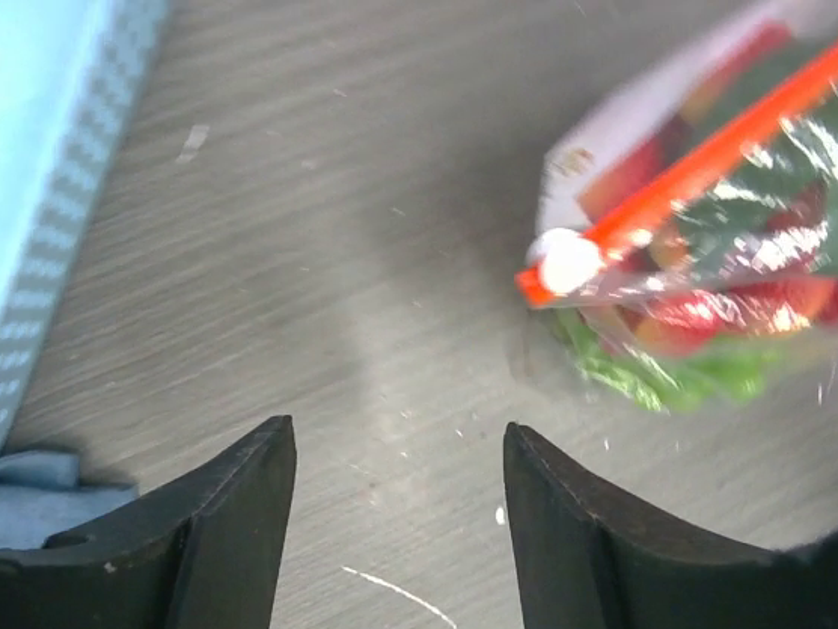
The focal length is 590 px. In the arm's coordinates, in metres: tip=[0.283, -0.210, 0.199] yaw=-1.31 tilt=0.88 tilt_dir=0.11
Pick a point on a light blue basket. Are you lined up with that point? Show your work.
Light blue basket: pixel (32, 82)
Where the gripper would land if it went straight down: (339, 388)
Gap right in the image ≈ -0.154 m
Gap up in the image ≈ 0.152 m
Image right, in the arm's axes = (cos(yaw), sin(yaw)) = (cos(-1.31), sin(-1.31)) = (0.258, -0.966)
Image up, in the arm's axes = (-sin(yaw), cos(yaw)) = (0.966, 0.258)
Move = gap right × image right + gap up × image up = -0.154 × (0.258, -0.966) + 0.152 × (0.966, 0.258) = (0.107, 0.188) m
Target = tip + move = (0.283, -0.210) + (0.107, 0.188) = (0.390, -0.022) m
Length of the move = √(0.107² + 0.188²) = 0.216 m
Lined up (within 0.02 m)? 0.216 ≥ 0.02, so no
